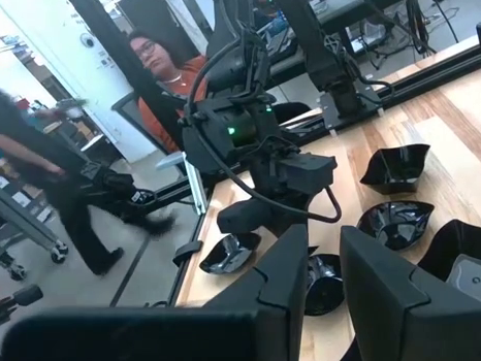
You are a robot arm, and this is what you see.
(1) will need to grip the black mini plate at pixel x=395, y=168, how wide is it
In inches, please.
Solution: 3.1 in
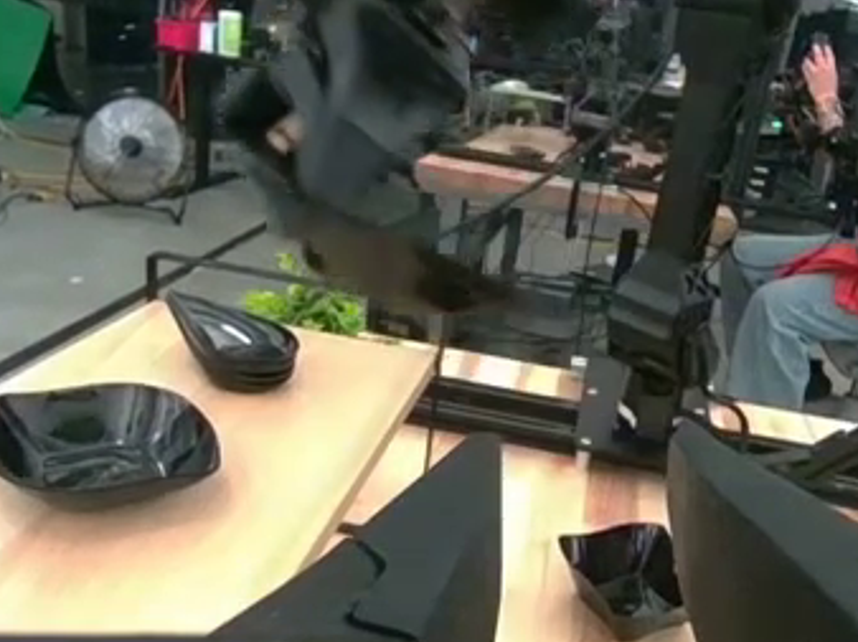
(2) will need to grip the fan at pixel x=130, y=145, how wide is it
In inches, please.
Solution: 19.3 in
